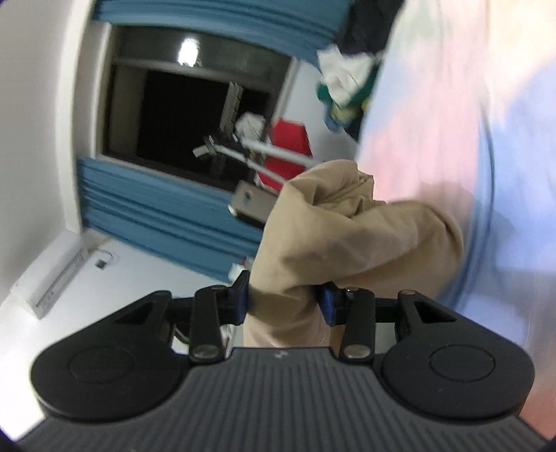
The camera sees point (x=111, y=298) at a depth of 169 centimeters.
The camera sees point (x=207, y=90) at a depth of 175 centimeters.
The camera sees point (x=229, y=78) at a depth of 154 centimeters.
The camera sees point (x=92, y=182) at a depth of 186 centimeters.
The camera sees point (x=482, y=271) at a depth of 16 centimeters.
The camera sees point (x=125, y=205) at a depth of 202 centimeters.
